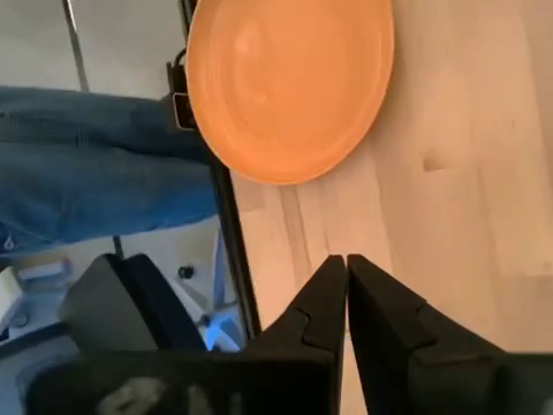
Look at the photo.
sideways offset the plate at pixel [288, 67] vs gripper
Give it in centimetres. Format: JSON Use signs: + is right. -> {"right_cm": -3.7}
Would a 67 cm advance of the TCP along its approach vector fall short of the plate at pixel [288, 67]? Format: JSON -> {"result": false}
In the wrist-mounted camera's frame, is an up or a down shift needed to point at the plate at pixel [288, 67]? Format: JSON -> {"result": "up"}
